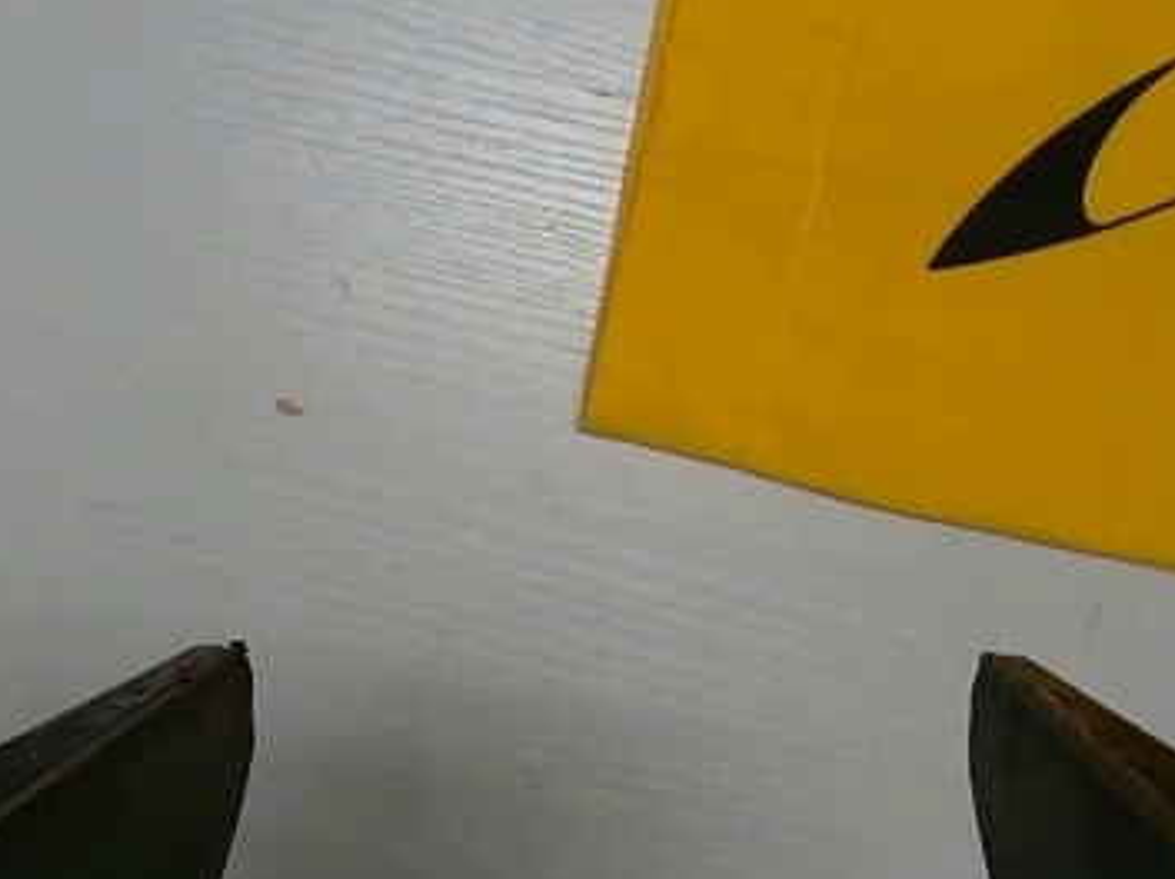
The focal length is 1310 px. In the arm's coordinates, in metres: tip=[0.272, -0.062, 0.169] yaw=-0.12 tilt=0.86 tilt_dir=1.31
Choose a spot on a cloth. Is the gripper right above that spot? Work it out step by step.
Cloth: pixel (1110, 158)
Going straight down, the gripper lands at: (522, 585)
Offset right in the image ≈ 0.139 m
Offset up in the image ≈ 0.101 m
Image right, in the arm's axes = (cos(yaw), sin(yaw)) = (cos(-0.12), sin(-0.12)) = (0.993, -0.120)
Image up, in the arm's axes = (-sin(yaw), cos(yaw)) = (0.120, 0.993)
Move = offset right * image right + offset up * image up = 0.139 * (0.993, -0.120) + 0.101 * (0.120, 0.993) = (0.150, 0.084) m
Target = tip + move = (0.272, -0.062) + (0.150, 0.084) = (0.422, 0.022) m
Distance to move = sqrt(0.150^2 + 0.084^2) = 0.172 m
Lined up (within 0.02 m)? 0.172 >= 0.02, so no
